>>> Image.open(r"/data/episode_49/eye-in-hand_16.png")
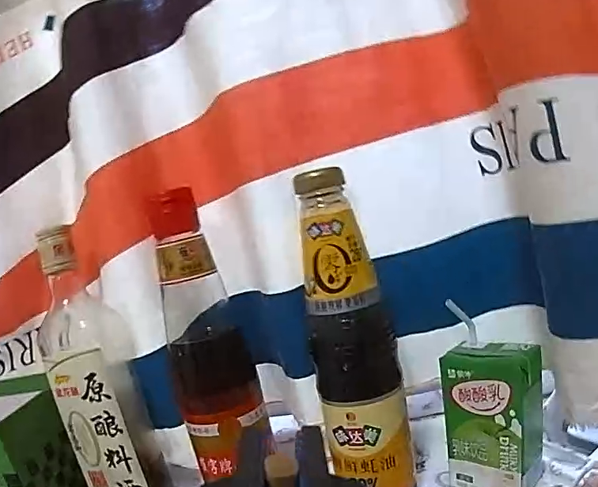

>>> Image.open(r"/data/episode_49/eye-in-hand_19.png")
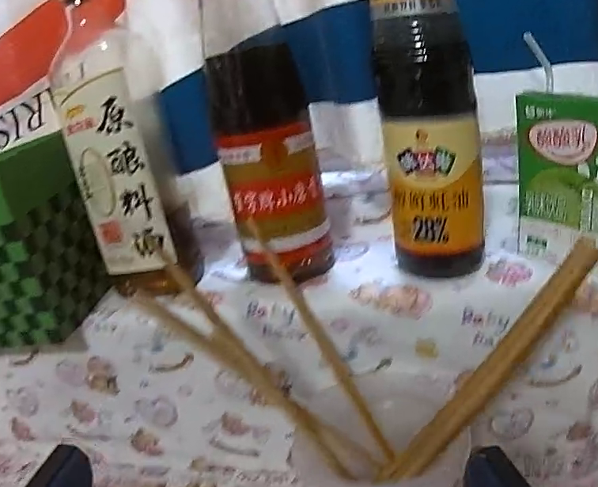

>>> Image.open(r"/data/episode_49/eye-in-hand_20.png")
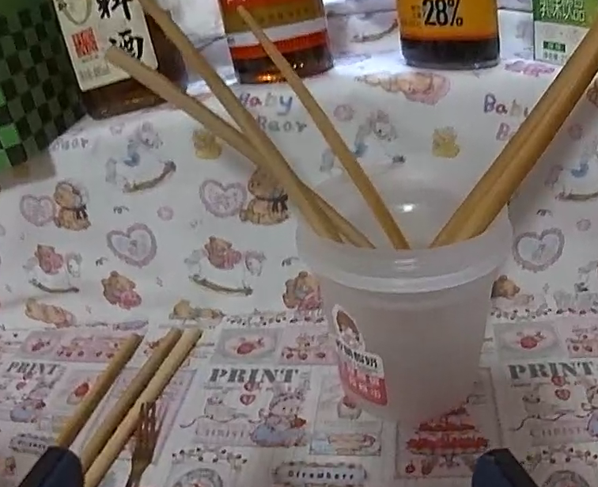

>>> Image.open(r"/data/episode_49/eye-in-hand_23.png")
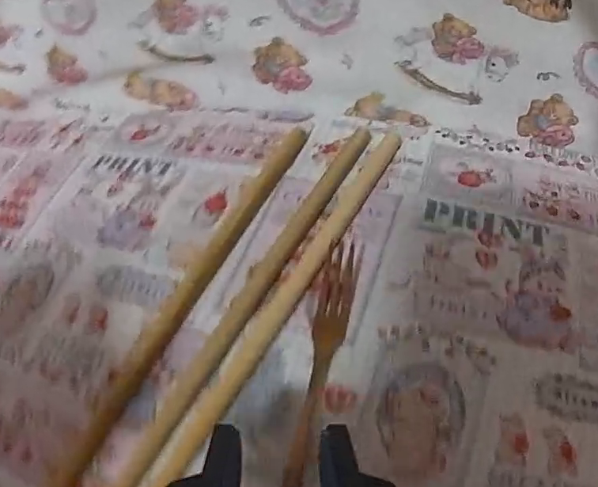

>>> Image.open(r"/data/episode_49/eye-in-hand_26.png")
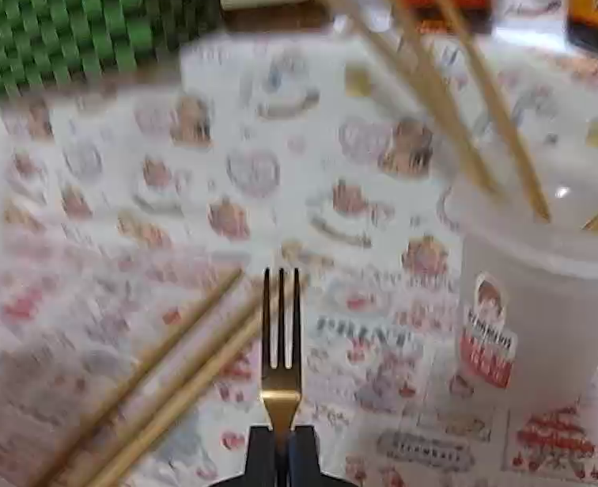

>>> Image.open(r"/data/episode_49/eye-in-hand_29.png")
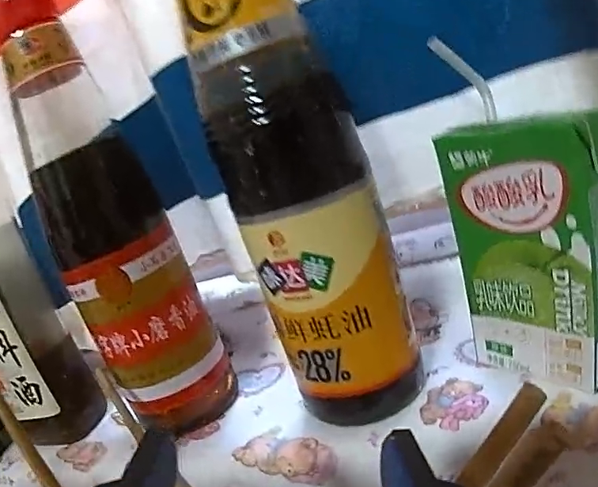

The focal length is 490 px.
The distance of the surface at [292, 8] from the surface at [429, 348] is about 173 mm.
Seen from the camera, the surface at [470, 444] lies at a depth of 173 mm.
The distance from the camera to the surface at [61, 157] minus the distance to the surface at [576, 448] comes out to 42 mm.
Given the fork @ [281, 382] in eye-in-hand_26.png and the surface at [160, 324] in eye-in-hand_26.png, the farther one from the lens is the surface at [160, 324] in eye-in-hand_26.png.
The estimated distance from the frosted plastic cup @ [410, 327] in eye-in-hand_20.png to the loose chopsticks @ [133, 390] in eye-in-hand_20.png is 173 mm.
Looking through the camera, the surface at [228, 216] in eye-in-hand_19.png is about 353 mm away.
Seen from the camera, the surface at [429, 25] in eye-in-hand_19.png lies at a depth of 236 mm.
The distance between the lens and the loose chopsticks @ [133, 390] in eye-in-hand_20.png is 270 mm.
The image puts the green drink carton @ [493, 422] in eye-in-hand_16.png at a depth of 293 mm.
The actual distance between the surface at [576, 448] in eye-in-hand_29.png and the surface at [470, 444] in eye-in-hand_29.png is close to 49 mm.
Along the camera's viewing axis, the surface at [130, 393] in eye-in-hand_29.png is 231 mm out.
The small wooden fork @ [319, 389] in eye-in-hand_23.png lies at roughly 151 mm from the camera.
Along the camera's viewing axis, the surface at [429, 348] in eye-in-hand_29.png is 239 mm out.
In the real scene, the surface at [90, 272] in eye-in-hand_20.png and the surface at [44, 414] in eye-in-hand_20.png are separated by 106 mm, point to point.
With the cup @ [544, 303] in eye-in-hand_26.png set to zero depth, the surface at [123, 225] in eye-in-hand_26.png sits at 190 mm.
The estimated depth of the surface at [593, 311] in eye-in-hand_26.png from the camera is 164 mm.
